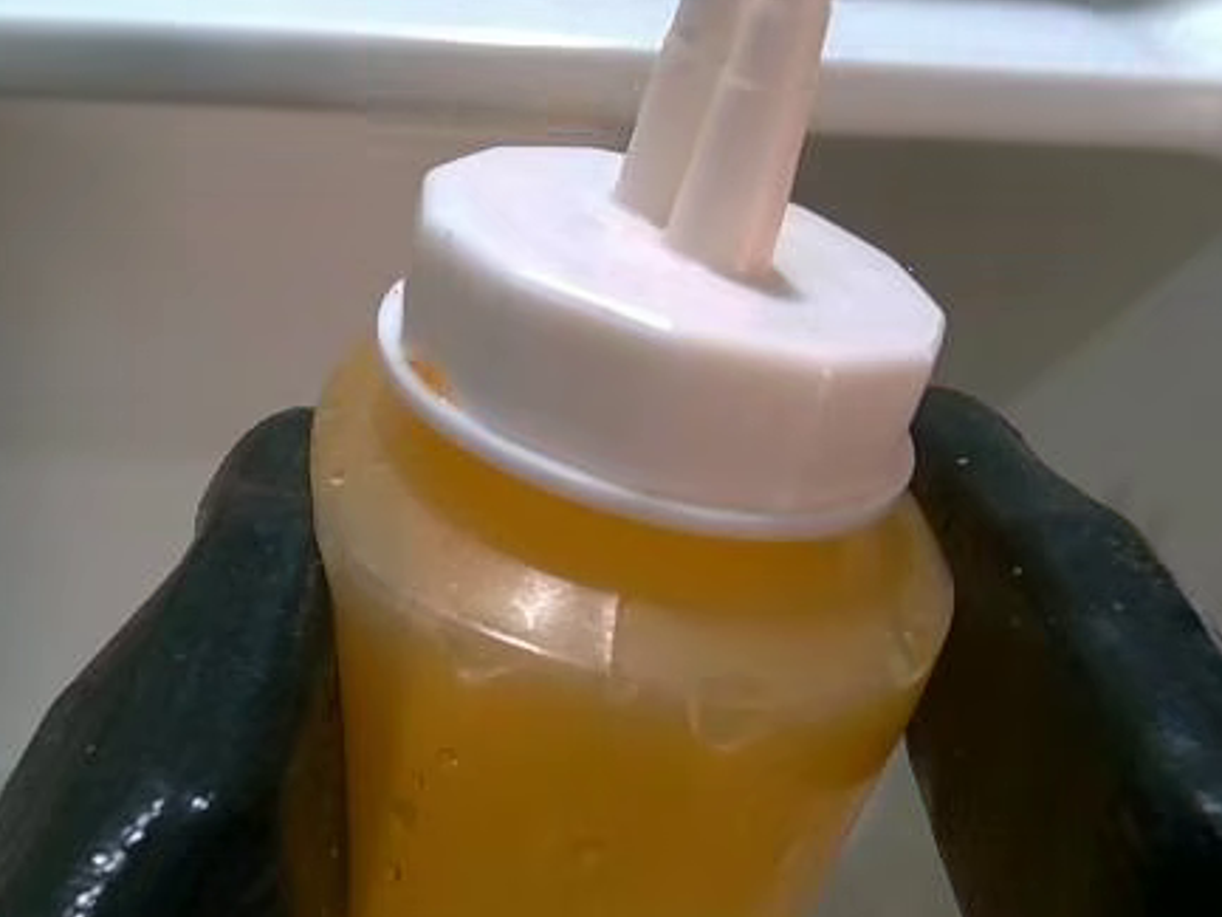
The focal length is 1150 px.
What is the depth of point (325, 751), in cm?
6.4
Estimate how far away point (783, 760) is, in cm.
6.5
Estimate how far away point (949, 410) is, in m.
0.09
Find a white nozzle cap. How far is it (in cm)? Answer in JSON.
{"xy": [712, 371], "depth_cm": 5.7}
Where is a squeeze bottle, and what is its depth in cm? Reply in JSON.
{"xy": [639, 577], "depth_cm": 6.2}
